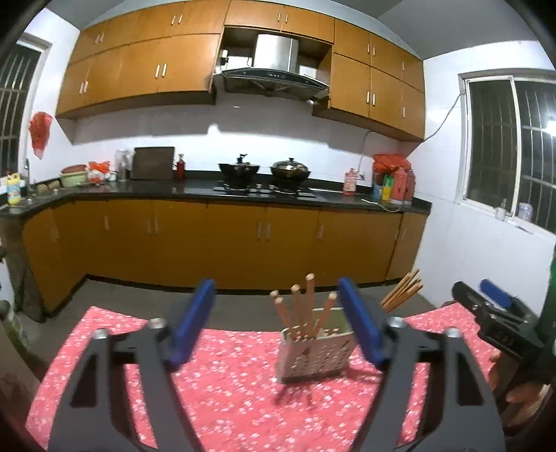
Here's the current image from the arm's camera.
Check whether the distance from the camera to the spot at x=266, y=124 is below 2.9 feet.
no

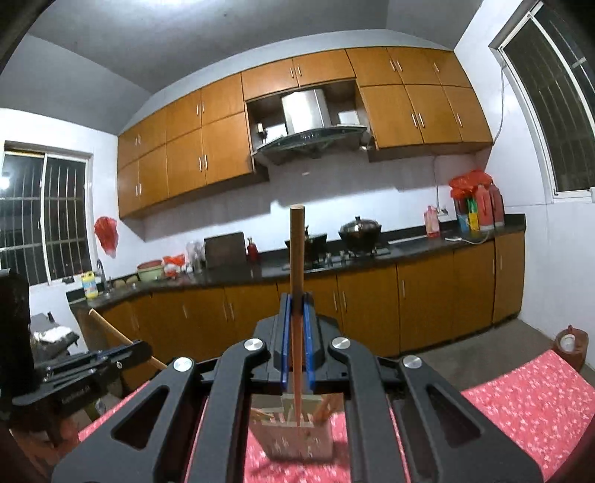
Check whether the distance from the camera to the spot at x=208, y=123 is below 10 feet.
yes

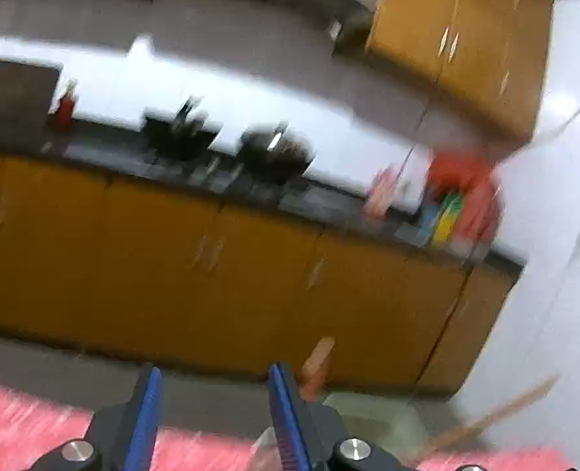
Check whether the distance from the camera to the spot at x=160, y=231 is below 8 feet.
yes

